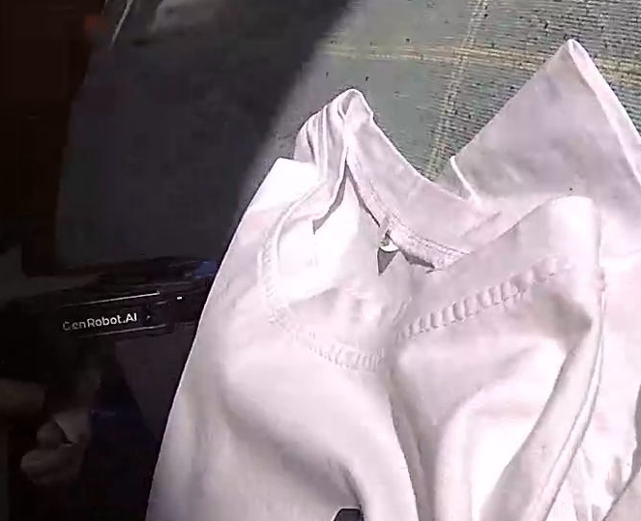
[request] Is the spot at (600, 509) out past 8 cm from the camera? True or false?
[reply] true
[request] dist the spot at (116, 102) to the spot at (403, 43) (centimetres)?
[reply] about 72.6 cm
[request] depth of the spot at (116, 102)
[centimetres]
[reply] about 94.8 cm
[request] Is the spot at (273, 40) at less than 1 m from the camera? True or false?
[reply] true
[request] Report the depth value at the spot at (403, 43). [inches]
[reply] about 12.0 in
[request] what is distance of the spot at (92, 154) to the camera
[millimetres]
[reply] about 1068 mm
